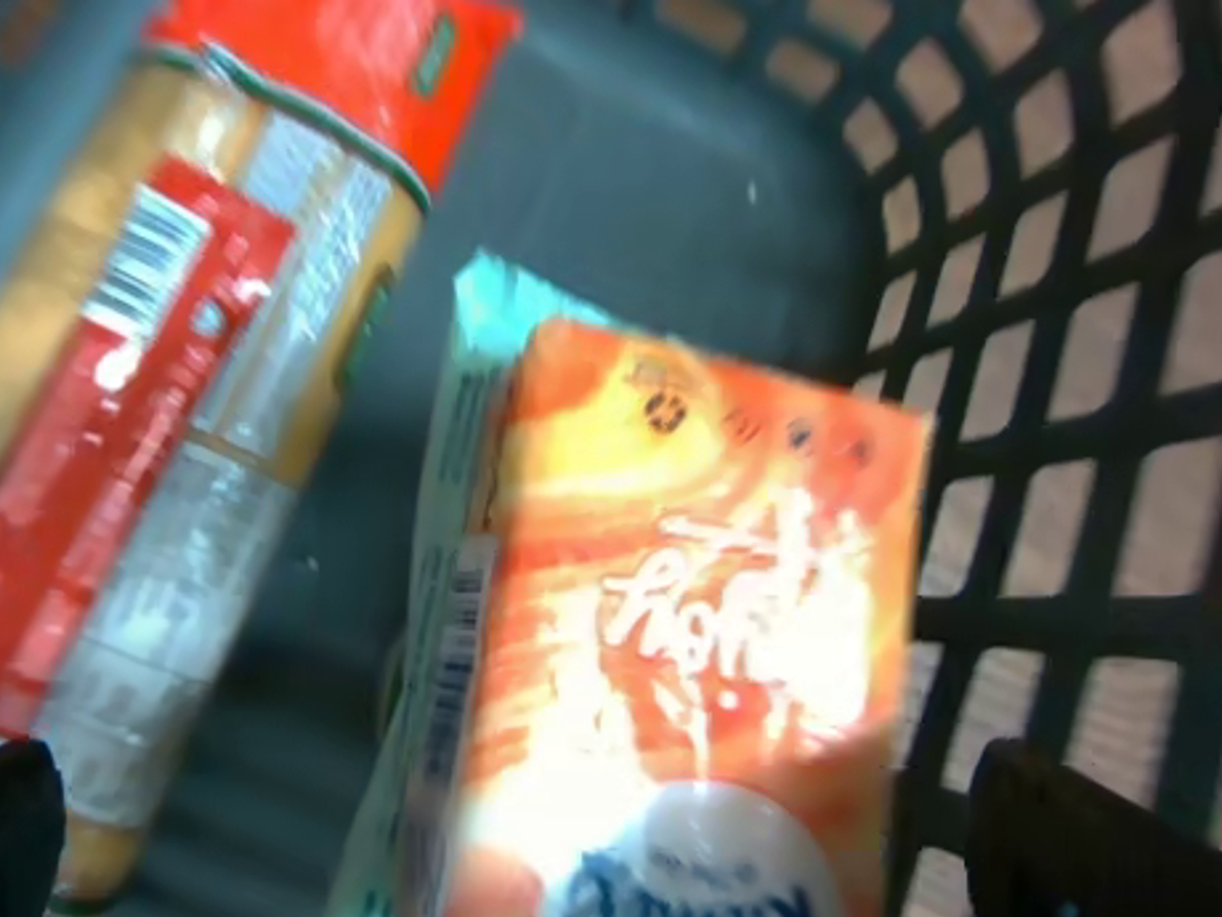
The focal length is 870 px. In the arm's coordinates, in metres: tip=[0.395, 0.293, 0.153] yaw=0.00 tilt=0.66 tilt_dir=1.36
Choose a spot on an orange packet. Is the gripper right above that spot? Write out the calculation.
Orange packet: pixel (697, 639)
Spot straight below the gripper: (490, 785)
Gap right in the picture ≈ 0.022 m
Gap up in the picture ≈ 0.016 m
Picture right, in the arm's axes = (cos(yaw), sin(yaw)) = (cos(0.00), sin(0.00)) = (1.000, 0.000)
Picture up, in the arm's axes = (-sin(yaw), cos(yaw)) = (0.000, 1.000)
Move = gap right × picture right + gap up × picture up = 0.022 × (1.000, 0.000) + 0.016 × (0.000, 1.000) = (0.022, 0.016) m
Goal = tip + move = (0.395, 0.293) + (0.022, 0.016) = (0.417, 0.309) m
Distance to move = √(0.022² + 0.016²) = 0.027 m
Lined up (within 0.02 m)? 0.027 ≥ 0.02, so no
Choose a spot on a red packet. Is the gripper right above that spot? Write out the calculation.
Red packet: pixel (152, 400)
Spot straight below the gripper: (490, 785)
Gap right in the picture ≈ -0.060 m
Gap up in the picture ≈ 0.066 m
Picture right, in the arm's axes = (cos(yaw), sin(yaw)) = (cos(0.00), sin(0.00)) = (1.000, 0.000)
Picture up, in the arm's axes = (-sin(yaw), cos(yaw)) = (0.000, 1.000)
Move = gap right × picture right + gap up × picture up = -0.060 × (1.000, 0.000) + 0.066 × (0.000, 1.000) = (-0.060, 0.066) m
Goal = tip + move = (0.395, 0.293) + (-0.060, 0.066) = (0.335, 0.359) m
Distance to move = √((-0.060)² + 0.066²) = 0.089 m
Lined up (within 0.02 m)? 0.089 ≥ 0.02, so no
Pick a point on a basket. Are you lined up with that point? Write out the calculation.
Basket: pixel (1135, 400)
Spot straight below the gripper: (490, 785)
Gap right in the picture ≈ 0.117 m
Gap up in the picture ≈ 0.057 m
Picture right, in the arm's axes = (cos(yaw), sin(yaw)) = (cos(0.00), sin(0.00)) = (1.000, 0.000)
Picture up, in the arm's axes = (-sin(yaw), cos(yaw)) = (0.000, 1.000)
Move = gap right × picture right + gap up × picture up = 0.117 × (1.000, 0.000) + 0.057 × (0.000, 1.000) = (0.117, 0.057) m
Goal = tip + move = (0.395, 0.293) + (0.117, 0.057) = (0.512, 0.350) m
Distance to move = √(0.117² + 0.057²) = 0.130 m
Lined up (within 0.02 m)? 0.130 ≥ 0.02, so no
